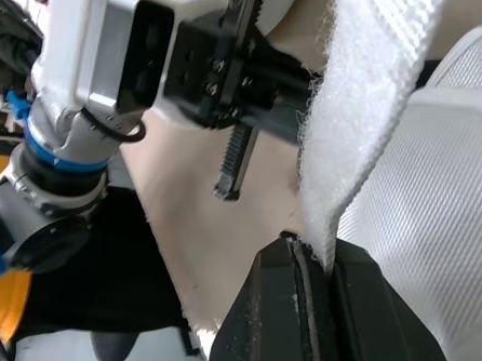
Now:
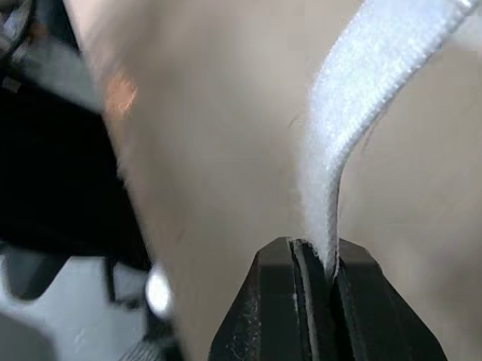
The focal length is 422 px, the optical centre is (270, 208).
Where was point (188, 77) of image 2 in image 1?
[216, 252]
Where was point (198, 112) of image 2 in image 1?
[225, 283]
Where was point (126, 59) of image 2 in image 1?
[172, 224]
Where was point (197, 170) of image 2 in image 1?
hidden
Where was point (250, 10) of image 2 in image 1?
[251, 207]
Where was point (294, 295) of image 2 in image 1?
on the gripper
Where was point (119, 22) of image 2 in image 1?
[162, 189]
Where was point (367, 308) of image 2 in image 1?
on the gripper
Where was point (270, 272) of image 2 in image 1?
on the gripper
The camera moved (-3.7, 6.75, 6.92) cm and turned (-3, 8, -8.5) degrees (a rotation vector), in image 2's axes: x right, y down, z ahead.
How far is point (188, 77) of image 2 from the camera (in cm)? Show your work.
In image 1: (216, 252)
Lens distortion: small
Corrected for the turn = (216, 252) rotated by (3, -8, 8.5) degrees = (151, 218)
Disparity in y = 218 - 77 = 141 px
Pixels from centre = 218 - 208 = 10 px
Depth = (focal length * move down - pixels from centre * move ahead) / disparity = (422 * 6.75 - 10 * 6.92) / 141 = (2848.5 - 69.2) / 141 = 2779.3 / 141 = 19.7 cm
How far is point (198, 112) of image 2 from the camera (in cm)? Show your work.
In image 1: (225, 283)
Lens distortion: small
Corrected for the turn = (225, 283) rotated by (3, -8, 8.5) degrees = (156, 250)
Disparity in y = 250 - 112 = 138 px
Pixels from centre = 250 - 208 = 42 px
Depth = (focal length * move down - pixels from centre * move ahead) / disparity = (422 * 6.75 - 42 * 6.92) / 138 = (2848.5 - 290.64) / 138 = 2557.86 / 138 = 18.5 cm
